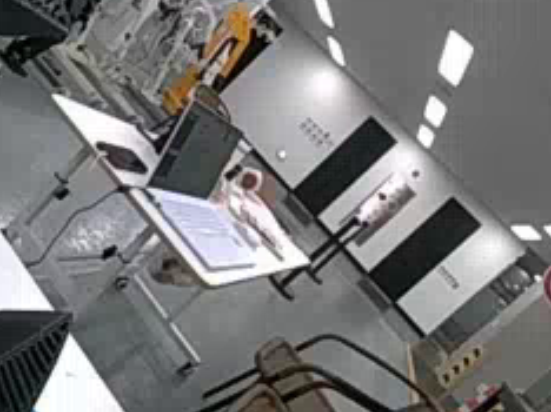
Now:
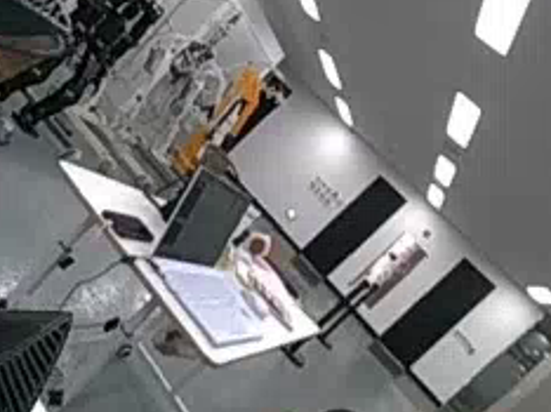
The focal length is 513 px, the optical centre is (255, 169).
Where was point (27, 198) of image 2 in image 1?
[18, 137]
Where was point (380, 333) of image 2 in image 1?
[368, 269]
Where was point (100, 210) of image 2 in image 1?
[93, 141]
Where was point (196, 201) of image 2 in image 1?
[189, 133]
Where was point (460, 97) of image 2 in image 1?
[453, 35]
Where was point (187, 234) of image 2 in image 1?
[180, 166]
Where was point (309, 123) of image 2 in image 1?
[302, 64]
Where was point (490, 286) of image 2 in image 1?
[477, 224]
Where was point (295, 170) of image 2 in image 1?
[287, 111]
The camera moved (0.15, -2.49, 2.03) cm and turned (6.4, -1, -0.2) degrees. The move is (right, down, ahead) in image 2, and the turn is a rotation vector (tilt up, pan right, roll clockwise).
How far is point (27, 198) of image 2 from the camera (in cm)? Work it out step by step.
Same point in image 1: (18, 137)
Lens distortion: small
Without the rotation = (18, 137) rotated by (-6.4, 1, 0.2) degrees = (29, 194)
Shift in y = 194 − 198 = -4 px, too small to triangulate
Estimated depth ≈ 265.7 cm
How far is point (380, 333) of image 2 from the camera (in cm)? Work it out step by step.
Same point in image 1: (368, 269)
Lens distortion: small
Without the rotation = (368, 269) rotated by (-6.4, 1, 0.2) degrees = (380, 331)
Shift in y = 331 − 333 = -2 px, too small to triangulate
Estimated depth ≈ 869.7 cm
